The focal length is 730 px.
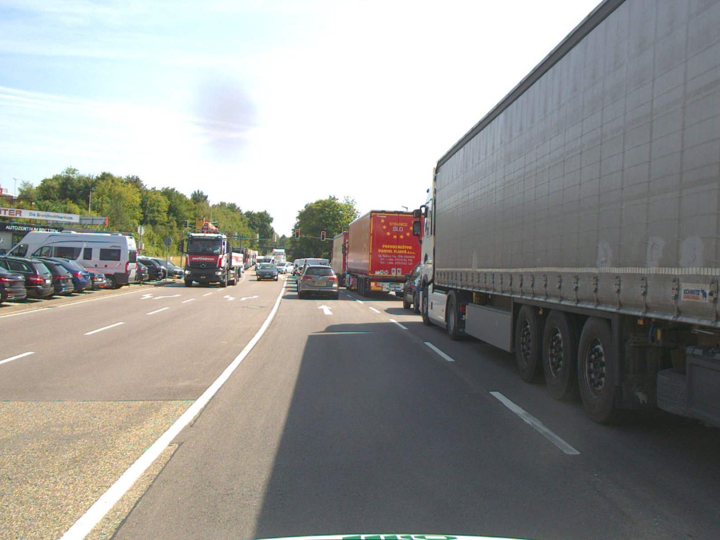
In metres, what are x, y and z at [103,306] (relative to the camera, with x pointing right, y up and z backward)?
(-8.71, -1.19, -24.64)

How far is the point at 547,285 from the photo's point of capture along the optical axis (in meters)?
8.70

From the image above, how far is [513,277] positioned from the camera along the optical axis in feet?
34.1

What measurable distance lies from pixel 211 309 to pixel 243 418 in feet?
55.5

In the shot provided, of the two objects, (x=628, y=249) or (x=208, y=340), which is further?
(x=208, y=340)

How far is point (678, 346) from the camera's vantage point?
6.56 m

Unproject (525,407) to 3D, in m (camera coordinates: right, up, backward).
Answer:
(1.84, -1.45, -8.05)

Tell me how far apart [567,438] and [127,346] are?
9.40 meters

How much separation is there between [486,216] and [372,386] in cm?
414

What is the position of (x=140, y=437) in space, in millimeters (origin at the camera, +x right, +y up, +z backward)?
(-1961, -1421, -6492)

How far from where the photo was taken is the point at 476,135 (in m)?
13.4

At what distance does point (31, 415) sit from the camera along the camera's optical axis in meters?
7.52

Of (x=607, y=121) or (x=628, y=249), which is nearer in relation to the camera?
(x=628, y=249)

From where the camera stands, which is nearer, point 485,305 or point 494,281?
point 494,281

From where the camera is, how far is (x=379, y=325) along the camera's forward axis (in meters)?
18.8

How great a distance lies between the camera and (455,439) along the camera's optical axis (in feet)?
21.2

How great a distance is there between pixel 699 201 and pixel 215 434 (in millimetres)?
4482

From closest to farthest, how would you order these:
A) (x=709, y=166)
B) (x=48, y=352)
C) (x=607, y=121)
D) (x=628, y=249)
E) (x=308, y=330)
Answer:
(x=709, y=166) < (x=628, y=249) < (x=607, y=121) < (x=48, y=352) < (x=308, y=330)

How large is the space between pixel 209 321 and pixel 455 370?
404 inches

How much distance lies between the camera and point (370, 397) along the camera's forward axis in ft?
27.9

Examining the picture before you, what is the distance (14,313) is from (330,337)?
10935 mm

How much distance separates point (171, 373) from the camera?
10239 mm

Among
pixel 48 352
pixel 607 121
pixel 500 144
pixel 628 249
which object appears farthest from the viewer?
pixel 48 352
